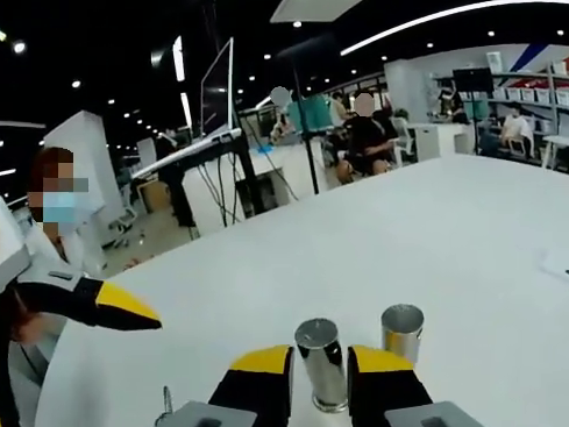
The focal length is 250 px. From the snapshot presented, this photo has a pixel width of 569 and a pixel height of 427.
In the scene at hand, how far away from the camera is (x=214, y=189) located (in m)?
1.914

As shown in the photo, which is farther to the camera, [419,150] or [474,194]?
[419,150]

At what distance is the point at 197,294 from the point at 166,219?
423.7 centimetres

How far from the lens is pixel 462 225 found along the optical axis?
0.271 meters

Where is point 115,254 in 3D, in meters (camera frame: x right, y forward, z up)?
(-2.590, 3.090, -0.538)

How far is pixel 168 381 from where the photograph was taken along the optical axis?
0.494ft

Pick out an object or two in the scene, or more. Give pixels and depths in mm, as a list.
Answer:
- people [362, 129]: 2169 mm
- metal pin [318, 348]: 91 mm

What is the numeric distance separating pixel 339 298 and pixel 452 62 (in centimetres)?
598.8

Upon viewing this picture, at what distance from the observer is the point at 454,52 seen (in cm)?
353.6

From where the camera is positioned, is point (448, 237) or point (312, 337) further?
point (448, 237)

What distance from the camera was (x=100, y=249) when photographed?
3332mm

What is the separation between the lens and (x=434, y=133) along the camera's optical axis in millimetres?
2635

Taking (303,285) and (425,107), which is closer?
(303,285)

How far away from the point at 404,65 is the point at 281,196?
4994 mm

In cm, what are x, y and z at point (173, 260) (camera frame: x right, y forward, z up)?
(-19.0, 38.7, -7.5)

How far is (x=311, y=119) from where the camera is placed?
1.661 m

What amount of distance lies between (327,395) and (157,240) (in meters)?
3.539

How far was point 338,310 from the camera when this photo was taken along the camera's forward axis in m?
0.195
